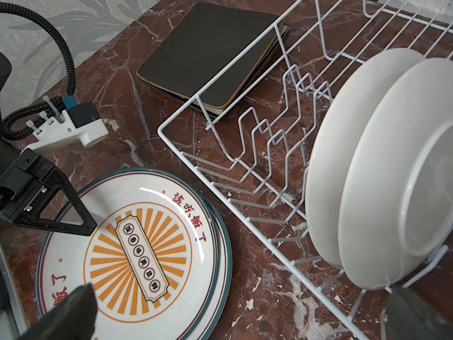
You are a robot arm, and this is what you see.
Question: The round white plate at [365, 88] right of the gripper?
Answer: Yep.

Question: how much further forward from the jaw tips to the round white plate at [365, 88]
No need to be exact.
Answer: 15 centimetres.

